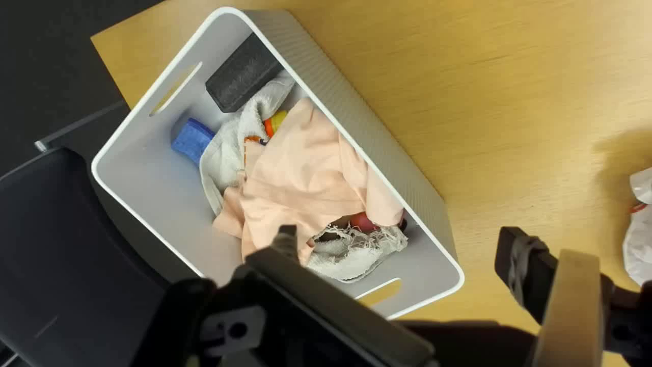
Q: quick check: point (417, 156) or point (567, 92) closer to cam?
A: point (567, 92)
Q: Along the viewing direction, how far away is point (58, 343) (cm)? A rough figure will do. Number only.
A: 71
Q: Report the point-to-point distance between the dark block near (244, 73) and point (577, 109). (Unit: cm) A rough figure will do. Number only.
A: 42
